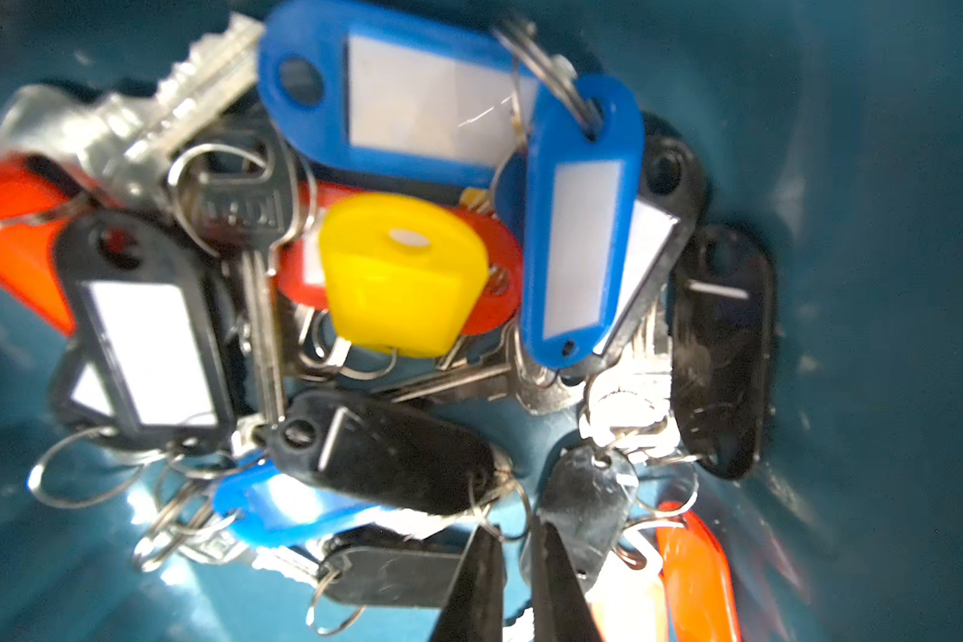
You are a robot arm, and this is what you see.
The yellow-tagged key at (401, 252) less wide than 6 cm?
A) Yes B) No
A)
